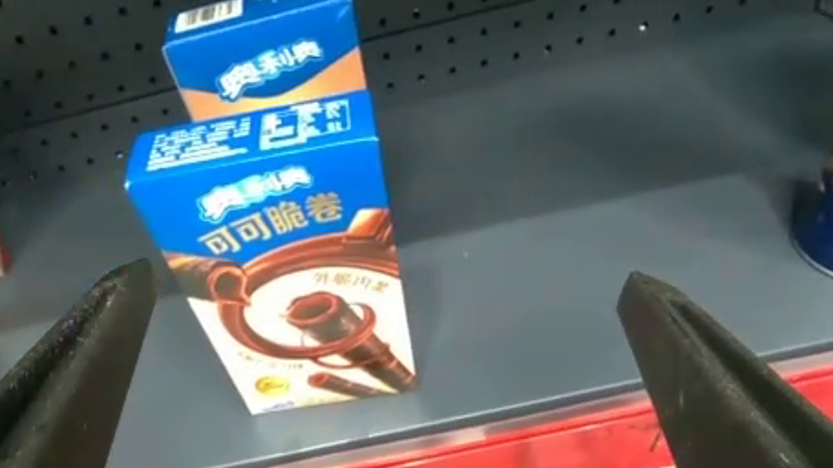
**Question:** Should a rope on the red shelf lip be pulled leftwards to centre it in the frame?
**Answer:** yes

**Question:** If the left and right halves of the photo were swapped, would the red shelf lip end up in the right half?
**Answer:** no

